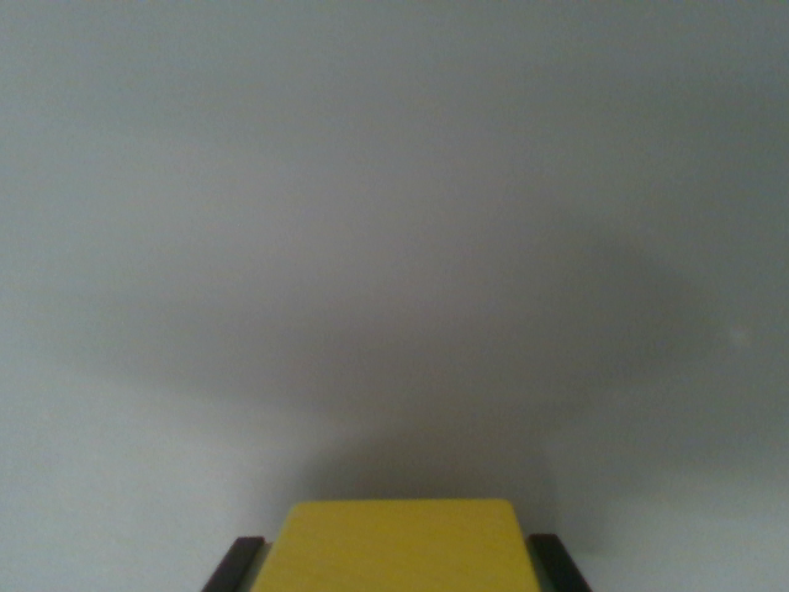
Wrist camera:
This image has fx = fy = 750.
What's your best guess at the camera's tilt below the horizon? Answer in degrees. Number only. 83
